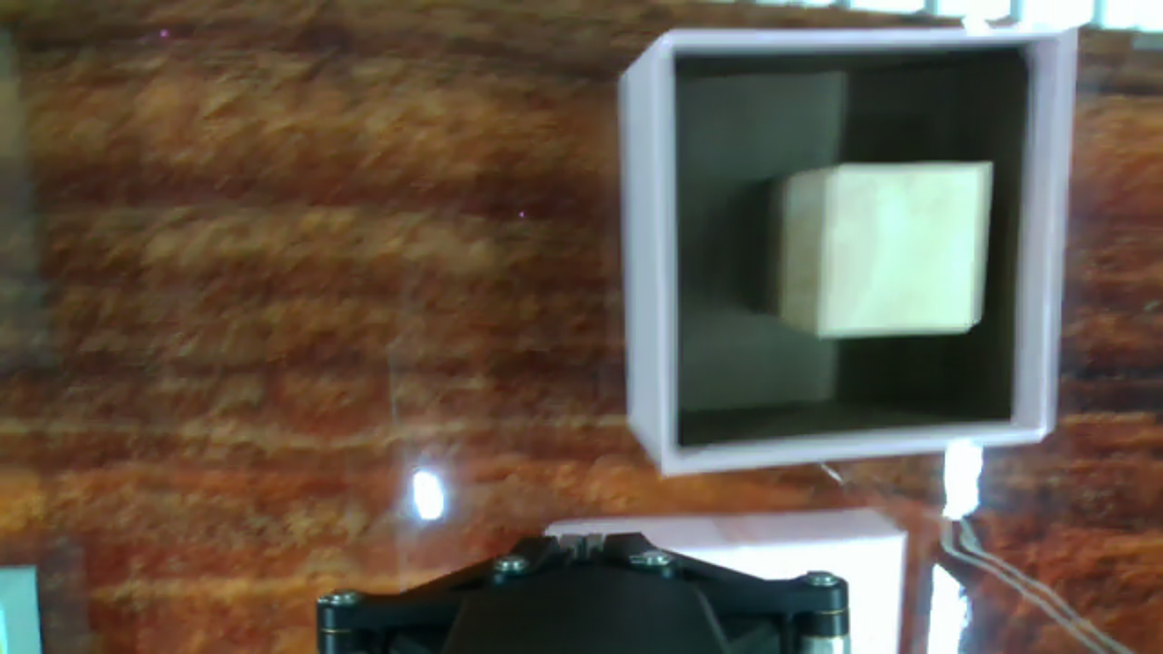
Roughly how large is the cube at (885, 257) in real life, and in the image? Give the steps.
Real span ≈ 6.2 cm
Opposite edges: (885, 164), (885, 335)
Span in the image = 335 − 164 = 171 px
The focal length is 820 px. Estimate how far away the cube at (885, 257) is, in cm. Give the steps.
Depth = focal length × real span / span in the image = 820 × 6.2 / 171 = 29.7 cm
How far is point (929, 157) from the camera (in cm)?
35.8
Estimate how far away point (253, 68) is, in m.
0.320
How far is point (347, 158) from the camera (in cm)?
32.9
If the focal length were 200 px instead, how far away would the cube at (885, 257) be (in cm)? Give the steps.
Depth = focal length × real span / span in the image = 200 × 6.2 / 171 = 7.3 cm
